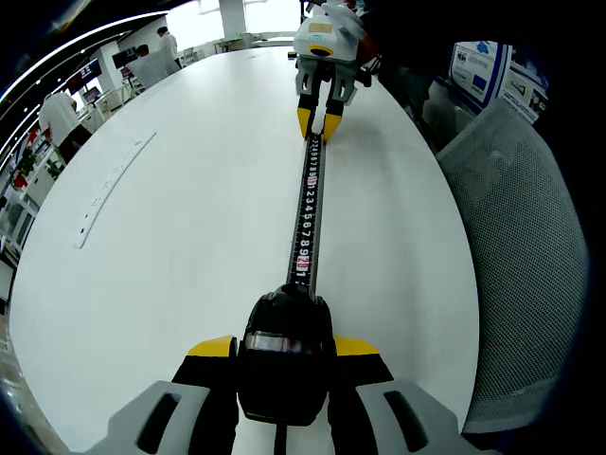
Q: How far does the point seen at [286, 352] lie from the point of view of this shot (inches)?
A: 3.0 in
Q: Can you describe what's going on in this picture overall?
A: A gripper with yellow-tipped fingers holds a black tape measure over a white table, and its blade is stretched out to a second gripper at the far side. A long white strip lies on the left of the table, and a grey mesh chair stands on the right. People are visible in the background on the left.
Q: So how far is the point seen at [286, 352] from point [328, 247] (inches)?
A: 5.0 in
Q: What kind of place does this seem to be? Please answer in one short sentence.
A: It looks like a bright indoor office or lab space.
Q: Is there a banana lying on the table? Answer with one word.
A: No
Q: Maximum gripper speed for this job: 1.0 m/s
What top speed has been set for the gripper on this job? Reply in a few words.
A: 1.0 m/s
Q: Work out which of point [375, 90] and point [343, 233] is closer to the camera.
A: point [343, 233]
